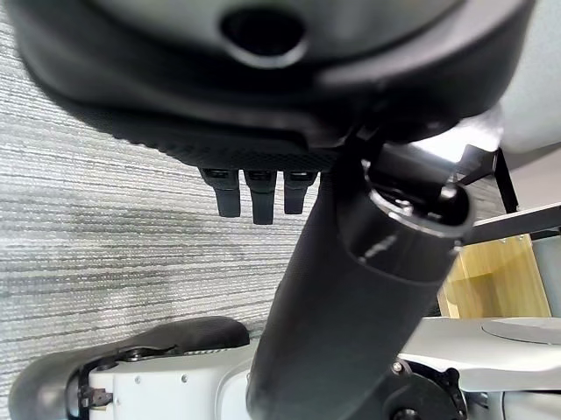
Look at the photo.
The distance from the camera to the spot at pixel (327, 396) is 81 mm.
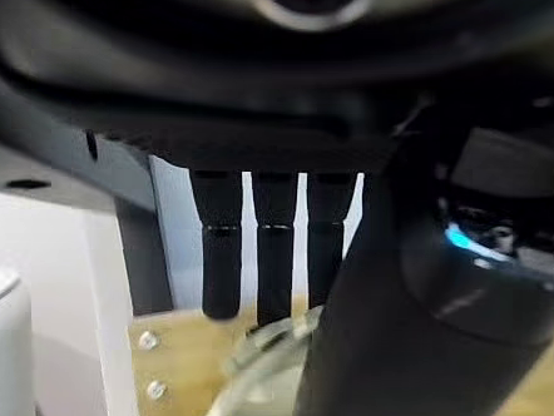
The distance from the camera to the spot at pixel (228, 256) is 156 mm.
